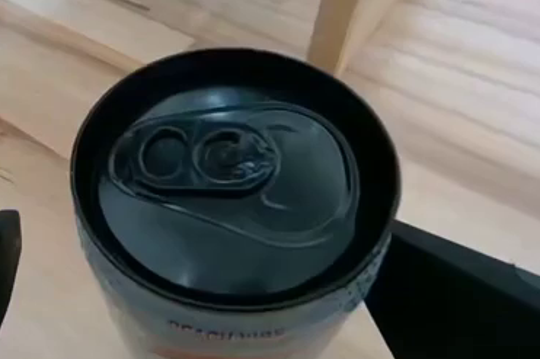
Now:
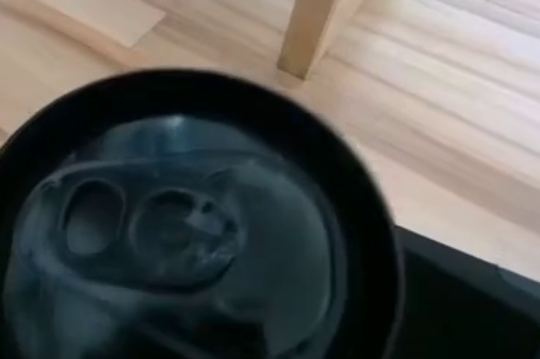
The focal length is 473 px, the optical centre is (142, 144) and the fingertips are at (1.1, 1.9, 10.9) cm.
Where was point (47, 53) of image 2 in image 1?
[84, 77]
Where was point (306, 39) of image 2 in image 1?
[328, 55]
